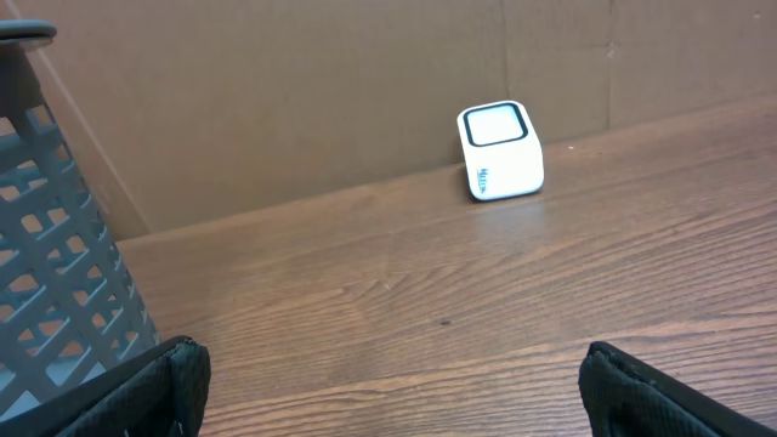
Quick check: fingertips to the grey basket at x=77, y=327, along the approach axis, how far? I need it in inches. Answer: 3.9 inches
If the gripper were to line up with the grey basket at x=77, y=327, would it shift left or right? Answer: left
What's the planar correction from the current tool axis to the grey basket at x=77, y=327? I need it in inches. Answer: left 6.9 inches, down 3.1 inches
